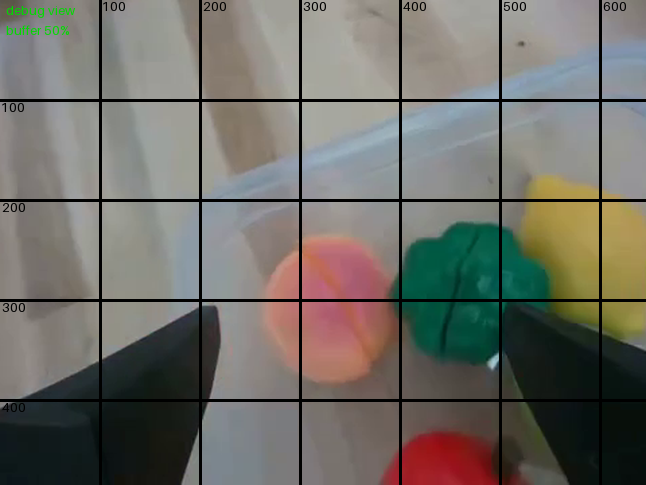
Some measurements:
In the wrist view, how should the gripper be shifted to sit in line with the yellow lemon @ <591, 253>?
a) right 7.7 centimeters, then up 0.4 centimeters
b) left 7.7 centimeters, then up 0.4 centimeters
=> a
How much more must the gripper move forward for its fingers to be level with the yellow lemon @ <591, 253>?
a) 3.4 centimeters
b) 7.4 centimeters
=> a
